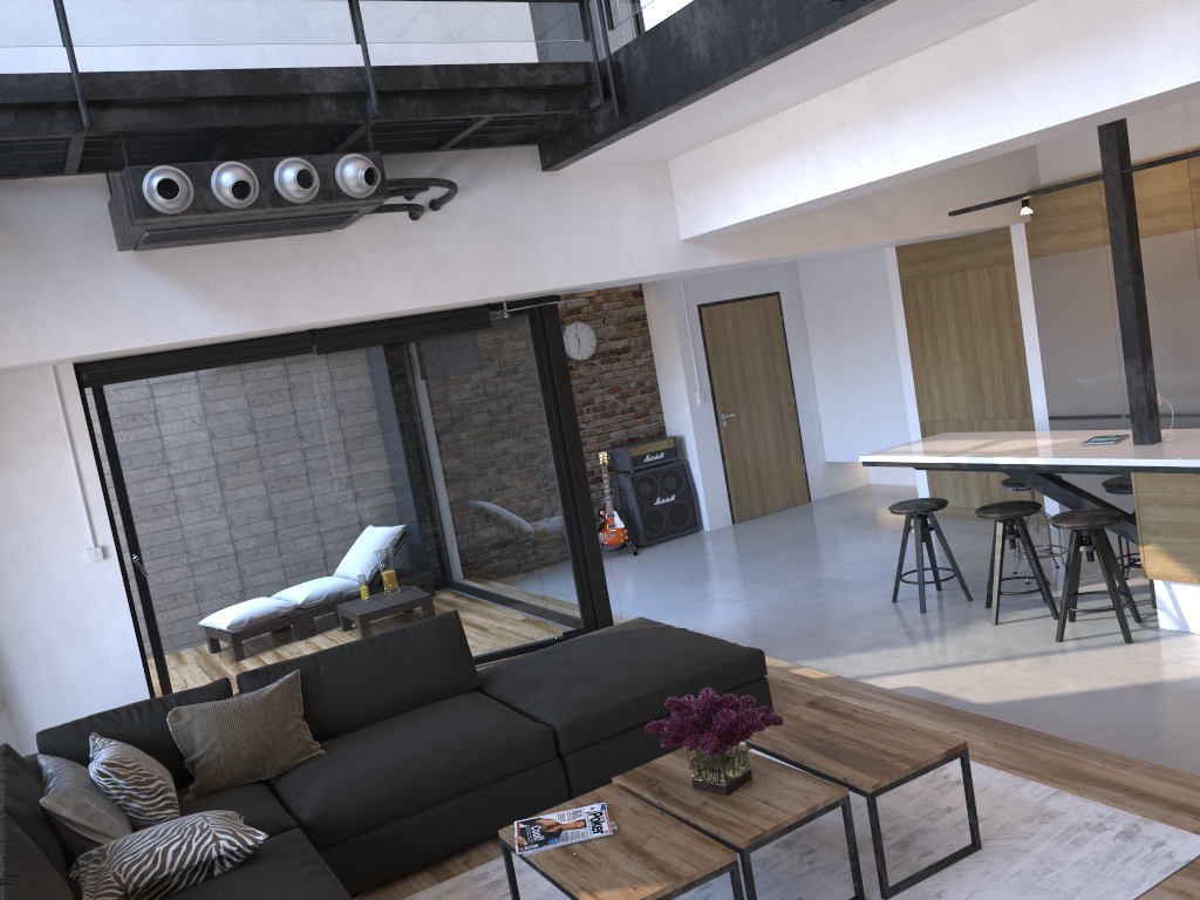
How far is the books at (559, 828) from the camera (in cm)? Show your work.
Edge pixels: (514, 840), (609, 816)
Real span ~ 28.5 cm
Apparent span = sqrt((609 - 514)**2 + (840 - 816)**2) = 98 px
Focal length ~ 1040 px
Depth = focal length * real span / apparent span = 1040 * 28.5 / 98 = 302.4 cm
